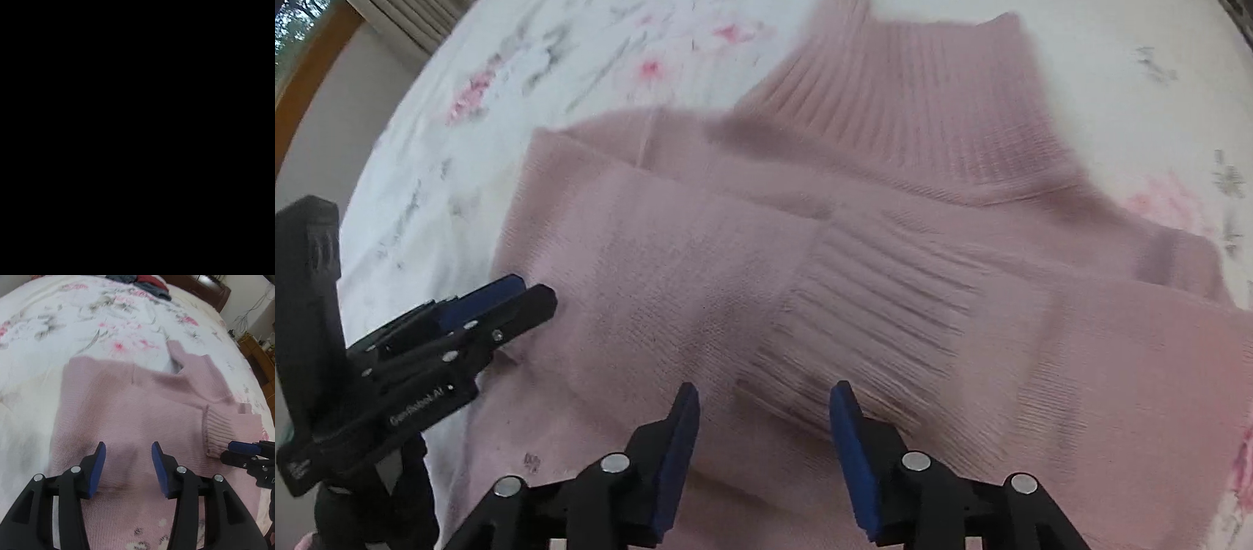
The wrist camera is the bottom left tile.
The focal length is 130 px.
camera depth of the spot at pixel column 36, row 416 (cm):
11
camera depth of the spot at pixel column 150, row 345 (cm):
24
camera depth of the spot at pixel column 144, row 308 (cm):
34
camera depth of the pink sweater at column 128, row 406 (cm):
16
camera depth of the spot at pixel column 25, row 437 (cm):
10
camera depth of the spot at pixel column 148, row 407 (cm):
18
